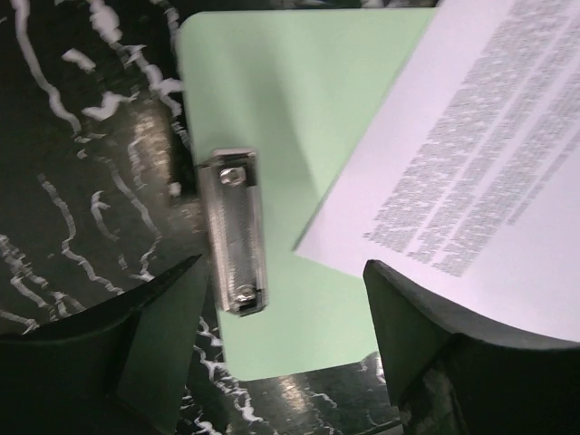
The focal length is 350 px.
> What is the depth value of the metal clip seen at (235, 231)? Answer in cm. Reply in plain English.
Measured from the camera, the metal clip seen at (235, 231) is 19 centimetres away.
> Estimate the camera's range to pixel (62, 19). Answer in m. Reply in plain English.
From the viewpoint of this photo, pixel (62, 19) is 0.14 metres away.
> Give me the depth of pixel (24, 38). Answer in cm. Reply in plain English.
The distance between the lens and pixel (24, 38) is 14 centimetres.
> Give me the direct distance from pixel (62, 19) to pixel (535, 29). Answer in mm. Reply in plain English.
distance from pixel (62, 19) to pixel (535, 29) is roughly 215 millimetres
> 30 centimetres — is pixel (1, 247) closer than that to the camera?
Yes.
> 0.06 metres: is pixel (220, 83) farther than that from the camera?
Yes.
